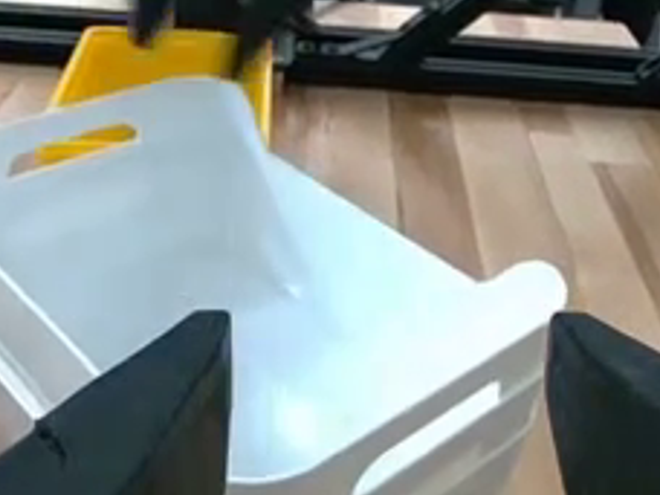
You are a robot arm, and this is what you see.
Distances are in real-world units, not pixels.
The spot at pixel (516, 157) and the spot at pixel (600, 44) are 20.9 centimetres apart.
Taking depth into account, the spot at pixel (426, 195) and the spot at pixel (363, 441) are 37.7 centimetres apart.
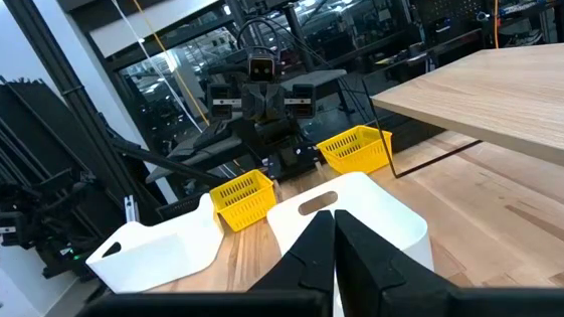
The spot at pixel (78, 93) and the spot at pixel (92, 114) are 4.8 centimetres apart.
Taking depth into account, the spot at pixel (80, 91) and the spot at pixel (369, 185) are 63.2 centimetres apart.
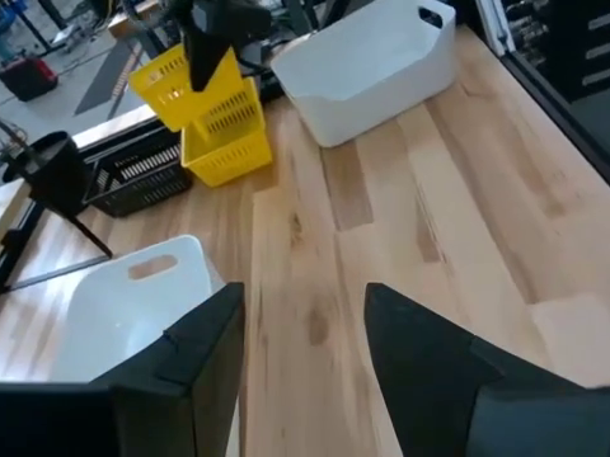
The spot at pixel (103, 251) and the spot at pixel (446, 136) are 44.4 centimetres apart.
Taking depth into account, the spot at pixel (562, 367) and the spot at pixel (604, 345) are 3.0 centimetres apart.
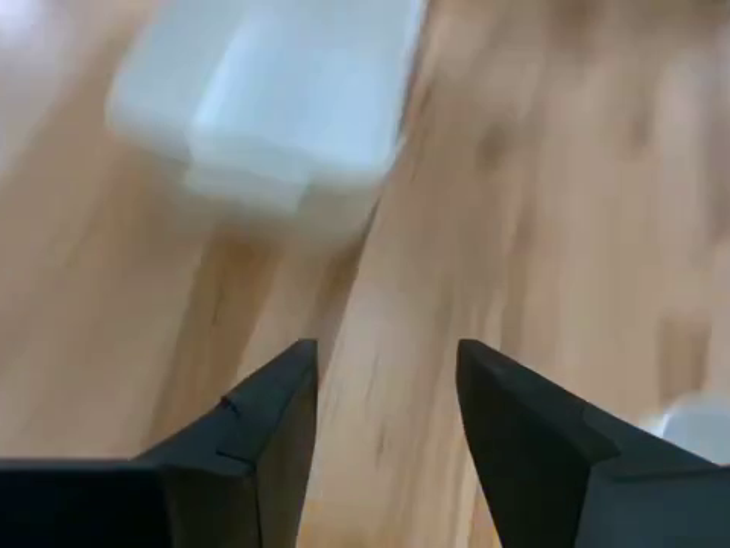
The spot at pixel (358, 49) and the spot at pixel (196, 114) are 13.0 centimetres apart.
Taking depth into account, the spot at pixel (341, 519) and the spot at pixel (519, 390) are 18.4 centimetres apart.
